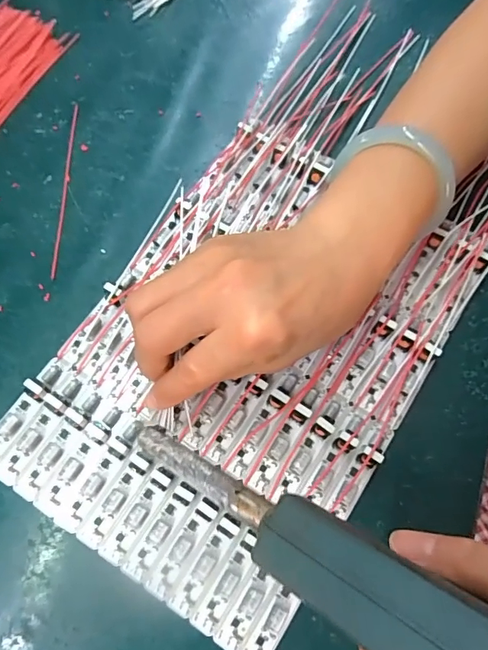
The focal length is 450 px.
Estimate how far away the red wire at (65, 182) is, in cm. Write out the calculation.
Edges: (76, 103), (52, 281)
True span ≈ 12.4 cm
Span in the image = √((76 − 52)² + (281 − 103)²) = 180 px
Distance = focal length × true span / span in the image = 450 × 12.4 / 180 = 31.0 cm
